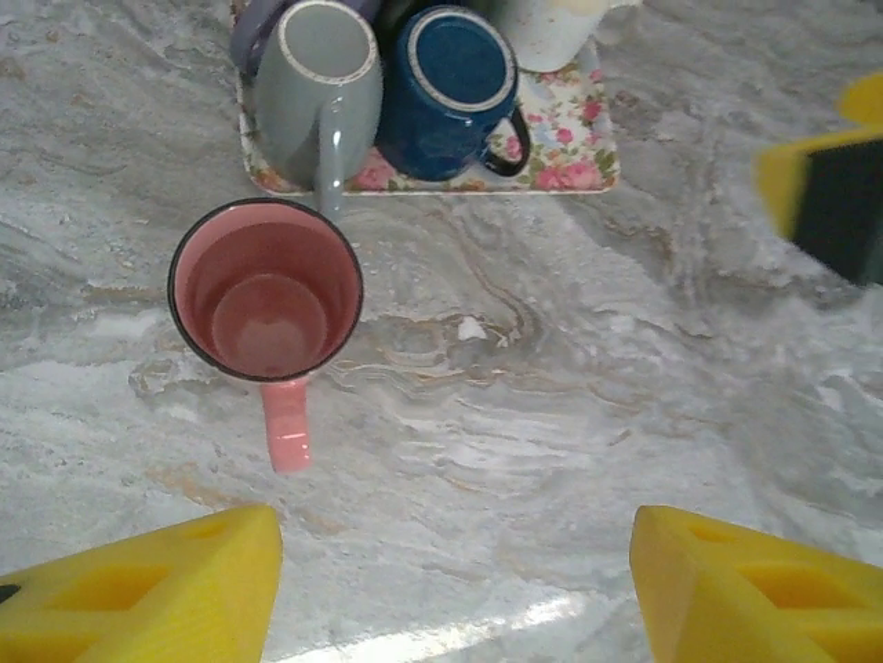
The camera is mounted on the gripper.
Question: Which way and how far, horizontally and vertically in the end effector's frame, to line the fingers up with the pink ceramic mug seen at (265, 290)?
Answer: 12 cm to the left, 6 cm down.

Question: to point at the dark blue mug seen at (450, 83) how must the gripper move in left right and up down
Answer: 0 cm to the left, 7 cm up.

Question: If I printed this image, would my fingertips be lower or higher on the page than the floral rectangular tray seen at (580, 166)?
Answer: Lower.

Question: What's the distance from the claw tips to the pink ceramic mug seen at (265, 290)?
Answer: Roughly 29 cm.

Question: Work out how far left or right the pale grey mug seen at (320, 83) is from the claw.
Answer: 7 cm to the left.

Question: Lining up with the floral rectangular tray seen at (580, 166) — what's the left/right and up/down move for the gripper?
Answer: 11 cm to the right, 0 cm up.

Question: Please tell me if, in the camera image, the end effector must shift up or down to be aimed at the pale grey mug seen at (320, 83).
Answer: Up.

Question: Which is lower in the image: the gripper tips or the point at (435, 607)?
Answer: The point at (435, 607).

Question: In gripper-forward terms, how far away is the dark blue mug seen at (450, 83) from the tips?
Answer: Roughly 30 cm.

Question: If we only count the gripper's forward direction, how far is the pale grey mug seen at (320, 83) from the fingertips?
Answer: Roughly 25 cm.

